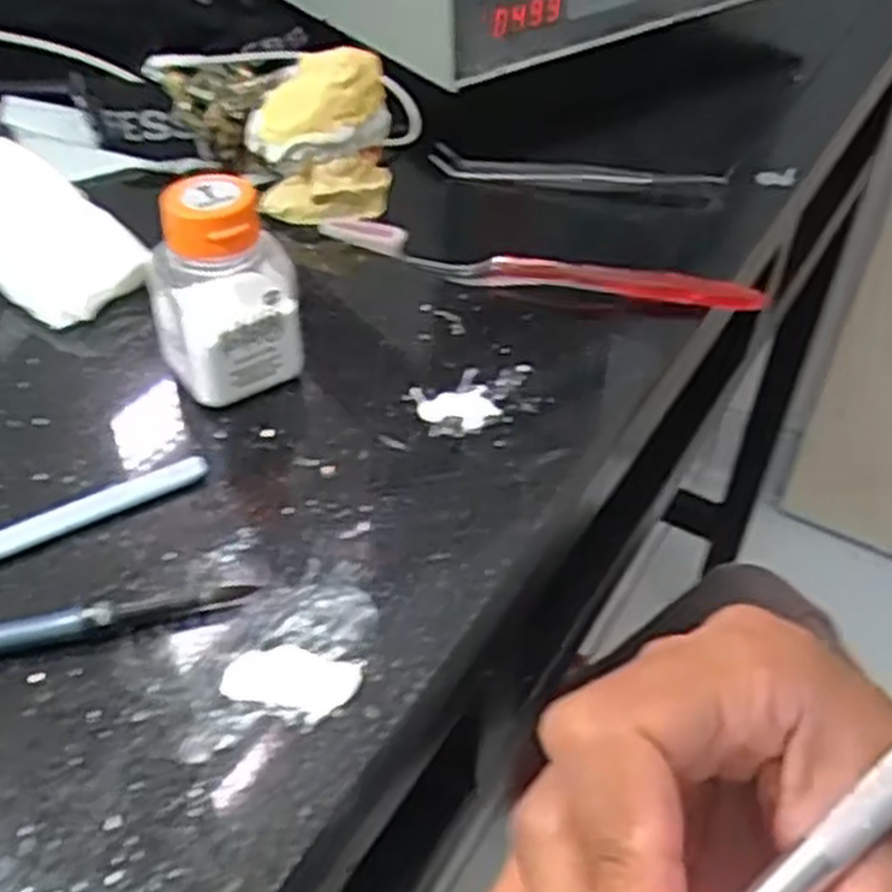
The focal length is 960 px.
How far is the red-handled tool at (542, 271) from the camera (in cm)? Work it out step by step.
Edge pixels: (318, 230), (764, 306)
Actual span across the line of sight ≈ 19.7 cm
Apparent span = √((764 - 318)² + (306 - 230)²) = 452 px
Depth = focal length · actual span / apparent span = 960 · 19.7 / 452 = 41.8 cm
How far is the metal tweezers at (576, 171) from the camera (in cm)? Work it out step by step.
Edge pixels: (427, 156), (723, 186)
Actual span across the line of sight ≈ 15.3 cm
Apparent span = √((723 - 427)² + (186 - 156)²) = 298 px
Depth = focal length · actual span / apparent span = 960 · 15.3 / 298 = 49.3 cm
